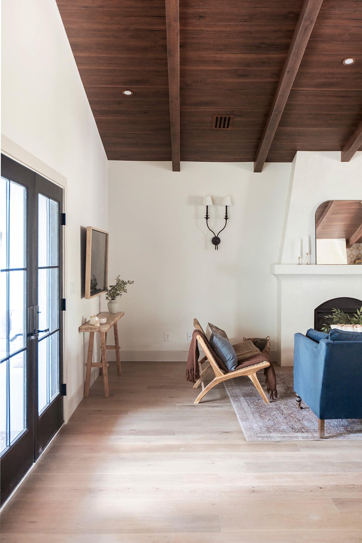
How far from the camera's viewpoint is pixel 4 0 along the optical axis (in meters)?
2.07

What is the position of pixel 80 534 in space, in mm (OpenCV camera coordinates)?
(-538, 1407, 1922)

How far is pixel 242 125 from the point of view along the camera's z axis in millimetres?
4480

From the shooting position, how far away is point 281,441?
2.94 metres

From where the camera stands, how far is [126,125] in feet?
14.8

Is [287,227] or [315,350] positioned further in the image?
[287,227]

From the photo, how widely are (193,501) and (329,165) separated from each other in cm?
446

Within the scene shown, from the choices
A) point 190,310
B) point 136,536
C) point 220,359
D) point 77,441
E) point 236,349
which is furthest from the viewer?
point 190,310

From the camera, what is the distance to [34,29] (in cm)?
255

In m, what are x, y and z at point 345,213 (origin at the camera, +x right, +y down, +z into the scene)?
(2.30, -0.82, 5.03)

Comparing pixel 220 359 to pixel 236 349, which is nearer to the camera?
pixel 220 359

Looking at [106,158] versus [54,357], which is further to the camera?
[106,158]

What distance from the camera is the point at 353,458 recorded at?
8.80 feet

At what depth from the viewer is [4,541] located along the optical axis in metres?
1.87

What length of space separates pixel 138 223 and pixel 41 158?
2.61 m

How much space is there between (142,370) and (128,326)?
2.36 feet

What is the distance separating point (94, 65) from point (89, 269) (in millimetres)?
2085

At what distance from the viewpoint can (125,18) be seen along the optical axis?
126 inches

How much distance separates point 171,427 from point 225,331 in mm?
2073

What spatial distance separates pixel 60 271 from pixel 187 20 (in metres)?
2.51

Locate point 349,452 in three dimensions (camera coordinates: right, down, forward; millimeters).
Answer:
(1298, 1393, 2766)

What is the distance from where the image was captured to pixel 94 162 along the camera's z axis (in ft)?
14.4

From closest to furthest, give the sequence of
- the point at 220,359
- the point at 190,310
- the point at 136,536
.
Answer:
the point at 136,536 < the point at 220,359 < the point at 190,310
